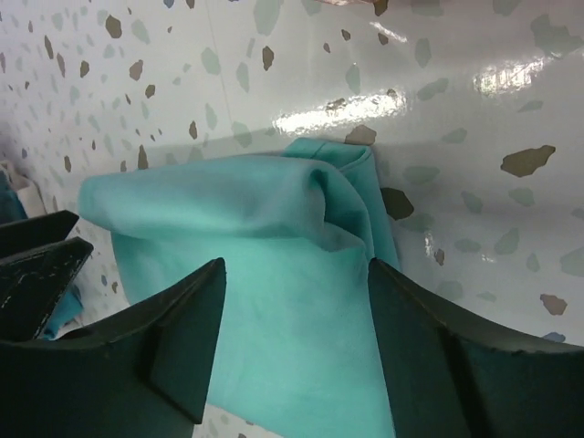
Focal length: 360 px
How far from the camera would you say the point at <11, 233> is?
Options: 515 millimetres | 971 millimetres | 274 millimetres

274 millimetres

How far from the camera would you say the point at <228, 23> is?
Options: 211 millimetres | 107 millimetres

211 millimetres

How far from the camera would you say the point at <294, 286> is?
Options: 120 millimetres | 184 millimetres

184 millimetres

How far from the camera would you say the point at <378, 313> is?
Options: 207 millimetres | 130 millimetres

130 millimetres

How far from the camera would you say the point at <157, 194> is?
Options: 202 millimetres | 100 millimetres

202 millimetres

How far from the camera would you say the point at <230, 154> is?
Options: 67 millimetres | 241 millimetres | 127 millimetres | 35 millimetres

241 millimetres

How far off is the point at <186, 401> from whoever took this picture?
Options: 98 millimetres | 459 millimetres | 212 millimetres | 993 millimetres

98 millimetres

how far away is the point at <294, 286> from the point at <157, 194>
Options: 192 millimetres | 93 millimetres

93 millimetres

